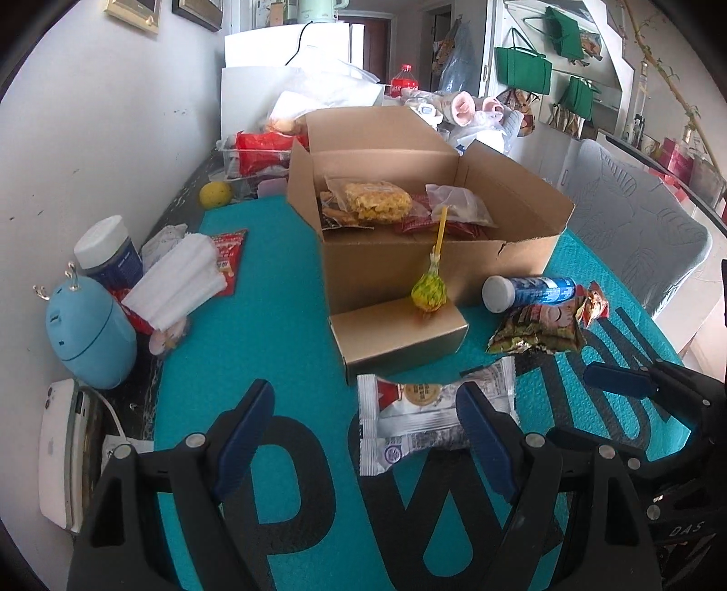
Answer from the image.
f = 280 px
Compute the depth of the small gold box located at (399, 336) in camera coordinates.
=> 19.5 cm
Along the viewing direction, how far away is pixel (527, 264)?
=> 23.4 cm
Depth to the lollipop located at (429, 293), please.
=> 19.1 cm
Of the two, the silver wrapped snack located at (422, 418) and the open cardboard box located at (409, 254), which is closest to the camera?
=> The silver wrapped snack
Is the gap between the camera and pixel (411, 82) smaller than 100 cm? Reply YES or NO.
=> YES
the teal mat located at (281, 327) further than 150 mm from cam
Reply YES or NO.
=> YES
